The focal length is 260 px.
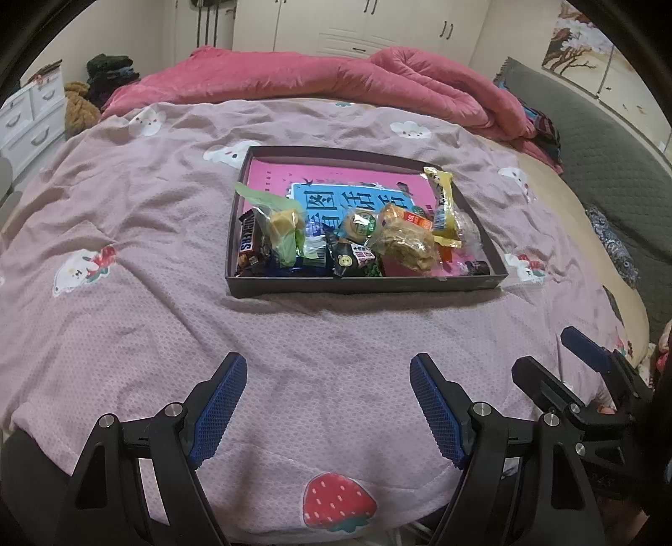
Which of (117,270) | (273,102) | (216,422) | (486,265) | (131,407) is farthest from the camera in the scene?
(273,102)

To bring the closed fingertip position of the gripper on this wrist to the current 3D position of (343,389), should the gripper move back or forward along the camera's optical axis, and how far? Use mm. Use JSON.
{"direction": "forward", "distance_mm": 58}

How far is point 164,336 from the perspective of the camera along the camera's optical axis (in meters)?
0.17

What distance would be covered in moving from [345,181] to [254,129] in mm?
186

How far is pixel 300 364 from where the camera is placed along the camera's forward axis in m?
0.19

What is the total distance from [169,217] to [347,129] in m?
0.33

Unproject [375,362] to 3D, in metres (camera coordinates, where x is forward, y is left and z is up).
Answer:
(0.206, -0.037, -0.061)

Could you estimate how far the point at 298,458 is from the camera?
15.4 cm

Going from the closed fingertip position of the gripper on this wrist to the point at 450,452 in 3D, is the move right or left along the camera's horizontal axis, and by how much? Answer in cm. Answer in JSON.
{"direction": "right", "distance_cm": 3.8}

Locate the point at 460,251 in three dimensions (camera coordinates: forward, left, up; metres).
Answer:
(0.273, -0.150, 0.042)

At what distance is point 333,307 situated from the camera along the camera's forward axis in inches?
8.90

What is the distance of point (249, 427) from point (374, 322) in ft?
0.45

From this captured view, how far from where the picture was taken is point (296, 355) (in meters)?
0.20

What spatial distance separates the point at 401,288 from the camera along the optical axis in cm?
23.7

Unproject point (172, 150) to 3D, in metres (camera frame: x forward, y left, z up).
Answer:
(0.317, 0.254, 0.221)

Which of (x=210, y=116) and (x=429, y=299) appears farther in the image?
(x=210, y=116)

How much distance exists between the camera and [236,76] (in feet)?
1.57

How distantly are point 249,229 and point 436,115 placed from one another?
2.603ft

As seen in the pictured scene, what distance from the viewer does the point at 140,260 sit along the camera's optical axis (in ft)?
0.68

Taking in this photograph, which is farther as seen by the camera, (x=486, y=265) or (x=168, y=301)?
(x=486, y=265)

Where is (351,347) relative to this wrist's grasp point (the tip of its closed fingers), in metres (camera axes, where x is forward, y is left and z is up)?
(0.080, -0.017, -0.014)

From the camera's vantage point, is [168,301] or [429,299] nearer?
[168,301]

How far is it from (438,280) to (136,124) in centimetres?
58.5

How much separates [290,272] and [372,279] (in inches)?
2.75

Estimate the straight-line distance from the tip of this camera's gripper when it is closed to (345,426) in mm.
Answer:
80

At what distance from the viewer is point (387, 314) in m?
0.23

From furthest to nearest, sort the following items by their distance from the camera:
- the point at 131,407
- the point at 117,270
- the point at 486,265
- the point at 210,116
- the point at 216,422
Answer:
the point at 210,116, the point at 486,265, the point at 117,270, the point at 131,407, the point at 216,422
